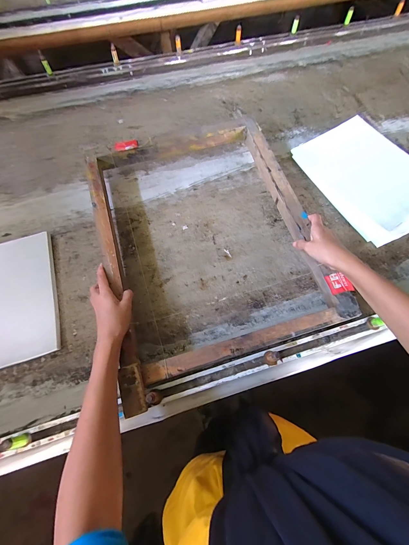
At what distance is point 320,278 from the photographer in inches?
18.41

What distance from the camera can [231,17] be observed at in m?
1.02

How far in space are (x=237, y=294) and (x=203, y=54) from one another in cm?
76.8

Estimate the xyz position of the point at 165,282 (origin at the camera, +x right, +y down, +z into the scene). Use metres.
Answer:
(-0.078, 0.021, 0.505)

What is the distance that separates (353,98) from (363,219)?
464mm

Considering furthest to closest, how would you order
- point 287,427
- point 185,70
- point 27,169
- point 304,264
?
1. point 185,70
2. point 27,169
3. point 304,264
4. point 287,427

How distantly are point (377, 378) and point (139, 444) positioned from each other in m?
1.06

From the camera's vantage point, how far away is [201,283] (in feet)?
1.66

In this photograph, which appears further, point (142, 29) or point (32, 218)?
point (142, 29)

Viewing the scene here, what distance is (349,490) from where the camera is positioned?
0.629 feet

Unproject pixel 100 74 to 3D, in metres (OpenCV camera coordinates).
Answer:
(-0.303, -0.576, 0.743)

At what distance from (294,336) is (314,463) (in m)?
0.19

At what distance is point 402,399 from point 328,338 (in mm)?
907

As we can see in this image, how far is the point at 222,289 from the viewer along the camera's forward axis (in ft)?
1.64

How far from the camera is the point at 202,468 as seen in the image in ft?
1.34

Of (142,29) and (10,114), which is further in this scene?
(142,29)

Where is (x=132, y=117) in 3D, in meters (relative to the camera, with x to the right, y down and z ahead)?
(-0.196, -0.424, 0.697)

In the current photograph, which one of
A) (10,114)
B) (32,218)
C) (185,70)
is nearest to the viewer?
(32,218)

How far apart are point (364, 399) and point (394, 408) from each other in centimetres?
10.7

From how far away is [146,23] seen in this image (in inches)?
37.36

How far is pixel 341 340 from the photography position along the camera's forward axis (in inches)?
16.69

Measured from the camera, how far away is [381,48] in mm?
829

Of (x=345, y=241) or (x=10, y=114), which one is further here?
(x=10, y=114)
